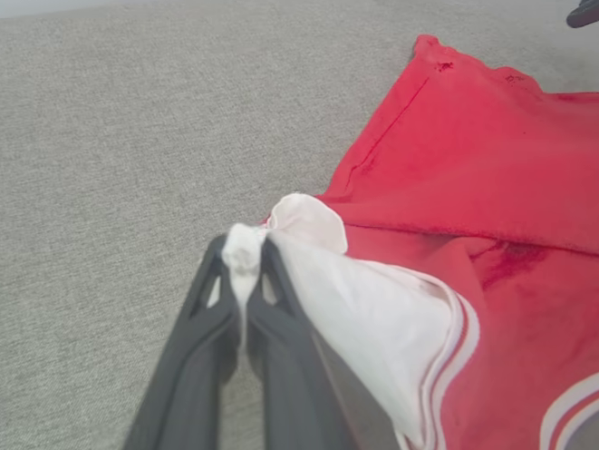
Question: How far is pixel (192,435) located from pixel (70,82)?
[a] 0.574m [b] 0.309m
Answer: b

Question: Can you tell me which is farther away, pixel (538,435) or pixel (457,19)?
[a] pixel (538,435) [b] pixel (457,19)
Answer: b

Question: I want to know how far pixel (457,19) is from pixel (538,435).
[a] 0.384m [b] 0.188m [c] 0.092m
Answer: a

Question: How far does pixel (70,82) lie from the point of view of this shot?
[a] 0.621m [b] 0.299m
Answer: b

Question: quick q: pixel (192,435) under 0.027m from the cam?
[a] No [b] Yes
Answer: a

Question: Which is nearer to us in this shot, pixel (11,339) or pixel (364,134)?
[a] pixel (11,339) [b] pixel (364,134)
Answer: a

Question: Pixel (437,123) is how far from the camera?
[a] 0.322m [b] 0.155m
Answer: a

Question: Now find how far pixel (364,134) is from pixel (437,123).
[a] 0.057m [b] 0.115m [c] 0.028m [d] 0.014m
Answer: a

